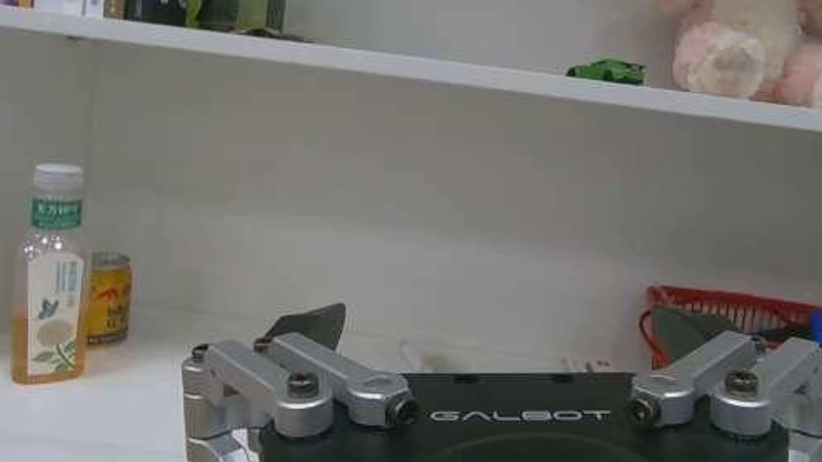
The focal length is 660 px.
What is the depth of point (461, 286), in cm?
83.7
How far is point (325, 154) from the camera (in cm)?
82.2
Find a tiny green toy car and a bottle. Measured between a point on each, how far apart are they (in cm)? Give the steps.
Tiny green toy car: pixel (617, 72), depth ~ 61.2 cm
Bottle: pixel (54, 257), depth ~ 60.5 cm
Offset in the image plane ~ 55.2 cm
Depth offset = 61.2 - 60.5 = 0.7 cm
Straight-line distance = sqrt(offset in the image plane**2 + depth offset**2) = sqrt(55.2**2 + 0.7**2) = 55.2 cm
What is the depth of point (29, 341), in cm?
60.5
